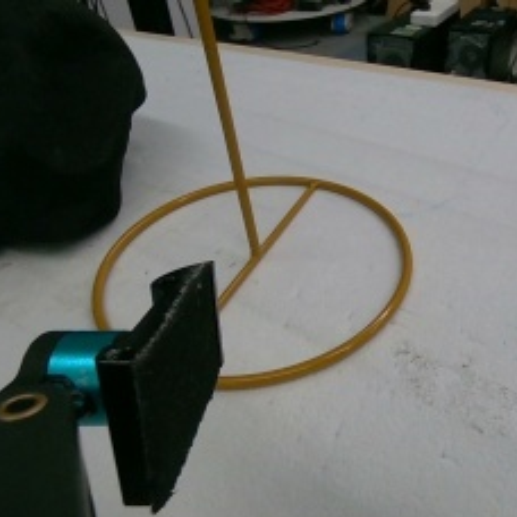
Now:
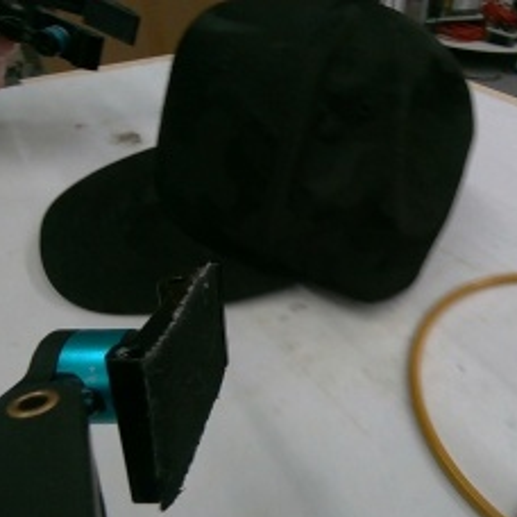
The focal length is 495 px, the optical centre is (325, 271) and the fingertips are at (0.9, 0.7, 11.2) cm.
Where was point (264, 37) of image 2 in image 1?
out of view
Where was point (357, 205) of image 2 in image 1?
[3, 156]
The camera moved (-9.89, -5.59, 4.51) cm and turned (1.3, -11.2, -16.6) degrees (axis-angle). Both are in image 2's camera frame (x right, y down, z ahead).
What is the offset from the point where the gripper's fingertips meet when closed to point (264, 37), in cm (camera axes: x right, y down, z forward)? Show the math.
Match in image 1: out of view, so can't triangulate
Depth by eye ≈ 22.1 cm
Right of the camera = (x − centre x) × depth ÷ focal length = (264 − 325) × 22.1 ÷ 495 = -2.7 cm
Down from the camera = (y − centre y) × depth ÷ focal length = (37 − 271) × 22.1 ÷ 495 = -10.4 cm
Offset = (right, down, depth) − fingertips = (-2.7, -10.4, 22.1) − (0.9, 0.7, 11.2) = (-3.6, -11.1, 10.9) cm
Between the fingers? no
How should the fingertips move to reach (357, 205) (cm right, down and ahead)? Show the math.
Match in image 1: (3, 156)
Lens distortion: small
Corrected for the turn = (3, 156) rotated by (-1.3, 11.2, 16.6) degrees = (165, 112)
Parallax in x = 165 − 357 = -192 px
Pixels from centre = 165 − 325 = -160 px
Depth = (focal length × move right − pixels from centre × move ahead) ÷ parallax = (495 × (-9.89) − (-160) × 4.51) ÷ (-192) = (-4895.55 − (-721.6)) ÷ (-192) = -4173.95 ÷ (-192) = 21.7 cm
Right of the camera = (x − centre x) × depth ÷ focal length = (357 − 325) × 21.7 ÷ 495 = 1.4 cm
Down from the camera = (y − centre y) × depth ÷ focal length = (205 − 271) × 21.7 ÷ 495 = -2.9 cm
Offset = (right, down, depth) − fingertips = (1.4, -2.9, 21.7) − (0.9, 0.7, 11.2) = (0.5, -3.6, 10.5) cm
Between the fingers? no
